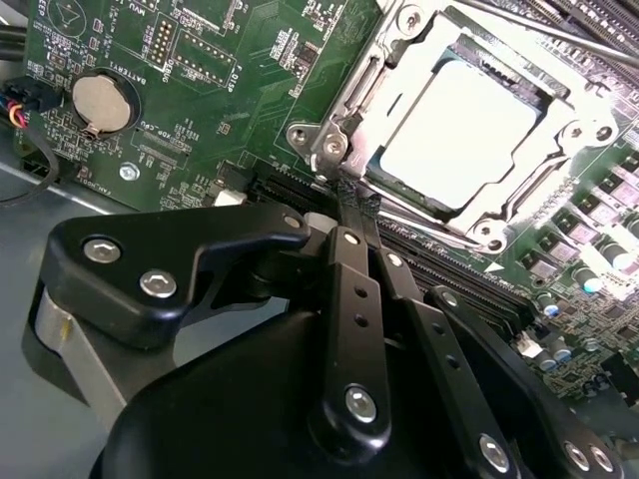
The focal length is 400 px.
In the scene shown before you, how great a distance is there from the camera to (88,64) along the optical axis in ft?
0.446

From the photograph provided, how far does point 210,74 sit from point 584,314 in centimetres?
19.5

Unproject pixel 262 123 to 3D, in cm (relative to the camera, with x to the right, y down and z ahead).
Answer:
(-2.0, -4.2, 14.4)

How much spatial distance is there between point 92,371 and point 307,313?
43 millimetres

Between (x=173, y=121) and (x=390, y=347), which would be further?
(x=173, y=121)

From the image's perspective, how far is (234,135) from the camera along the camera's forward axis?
0.483 feet

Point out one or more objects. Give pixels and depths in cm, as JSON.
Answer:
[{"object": "thin metal lever rod", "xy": [540, 27], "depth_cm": 12.2}, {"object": "cpu cover", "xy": [534, 190], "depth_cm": 14.8}, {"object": "coin battery", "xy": [97, 103], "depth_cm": 13.7}]

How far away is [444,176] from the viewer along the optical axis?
14.4 cm

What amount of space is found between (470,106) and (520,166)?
32 millimetres

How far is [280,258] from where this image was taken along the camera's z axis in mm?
106

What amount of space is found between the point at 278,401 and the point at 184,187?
0.380 ft

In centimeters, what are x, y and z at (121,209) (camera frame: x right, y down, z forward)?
(-8.2, -1.2, 16.5)

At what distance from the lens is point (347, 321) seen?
0.080m

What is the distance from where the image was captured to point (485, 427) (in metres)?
0.069

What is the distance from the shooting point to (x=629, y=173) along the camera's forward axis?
144 millimetres

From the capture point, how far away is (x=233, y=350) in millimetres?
71

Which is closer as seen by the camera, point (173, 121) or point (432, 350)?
point (432, 350)

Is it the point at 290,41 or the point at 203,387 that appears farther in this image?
the point at 290,41
